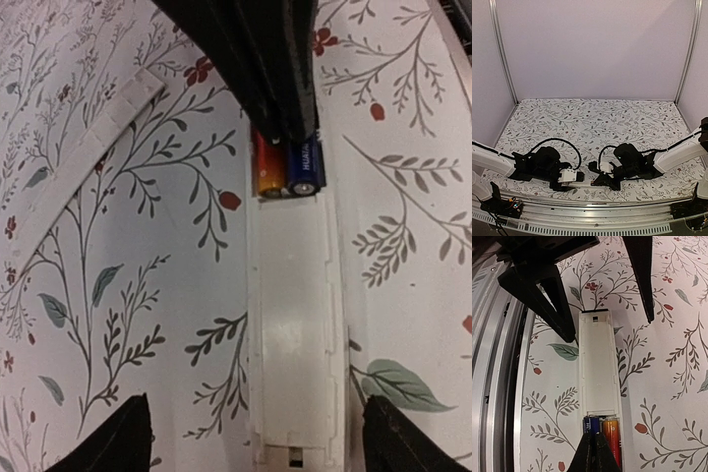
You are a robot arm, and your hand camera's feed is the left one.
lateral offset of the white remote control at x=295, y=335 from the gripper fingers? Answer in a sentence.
Laterally, the white remote control at x=295, y=335 lies away from the gripper tips by 11 mm to the right.
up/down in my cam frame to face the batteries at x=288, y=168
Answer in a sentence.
Seen from the hand camera, aiming at the batteries at x=288, y=168 calls for a shift up.
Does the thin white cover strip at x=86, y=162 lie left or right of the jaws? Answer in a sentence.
To bring the tool in line with the thin white cover strip at x=86, y=162, nudge it left.
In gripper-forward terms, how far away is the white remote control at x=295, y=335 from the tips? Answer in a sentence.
The gripper's remaining advance to be level with the white remote control at x=295, y=335 is 12 mm.
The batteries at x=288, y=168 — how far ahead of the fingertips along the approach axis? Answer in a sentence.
Measured along the approach axis, the fingertips are short of the batteries at x=288, y=168 by 42 mm.
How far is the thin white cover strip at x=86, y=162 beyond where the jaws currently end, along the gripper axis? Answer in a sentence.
For the fingertips to be even with the thin white cover strip at x=86, y=162, the arm must advance 118 mm.
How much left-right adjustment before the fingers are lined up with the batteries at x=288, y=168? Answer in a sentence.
The lateral offset of the batteries at x=288, y=168 from the gripper fingertips is 9 mm to the right.
